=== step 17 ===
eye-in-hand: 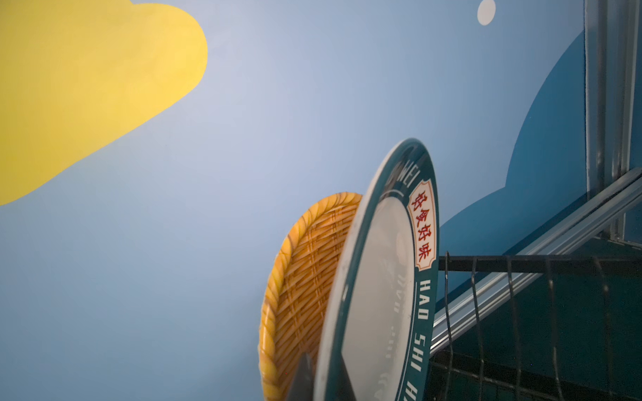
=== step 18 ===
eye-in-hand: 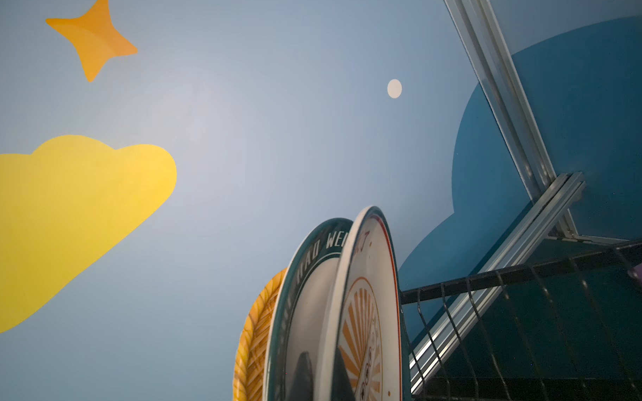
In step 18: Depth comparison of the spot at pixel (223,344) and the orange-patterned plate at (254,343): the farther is the spot at pixel (223,344).
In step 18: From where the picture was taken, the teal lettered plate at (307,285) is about 13.8 centimetres away.
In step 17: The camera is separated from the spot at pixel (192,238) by 25.5 centimetres.
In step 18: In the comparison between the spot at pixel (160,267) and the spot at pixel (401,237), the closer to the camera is the spot at pixel (160,267).
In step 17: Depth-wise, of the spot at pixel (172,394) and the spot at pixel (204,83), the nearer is the spot at pixel (204,83).
